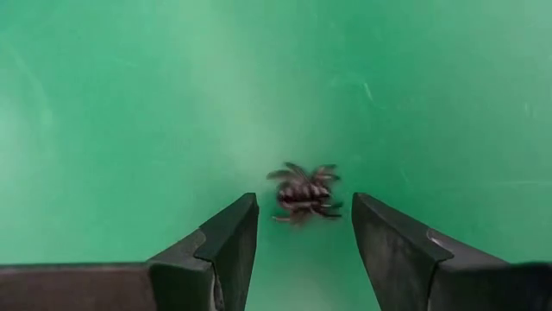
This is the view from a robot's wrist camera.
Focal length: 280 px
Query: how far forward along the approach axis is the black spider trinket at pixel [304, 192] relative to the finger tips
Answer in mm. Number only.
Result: 8
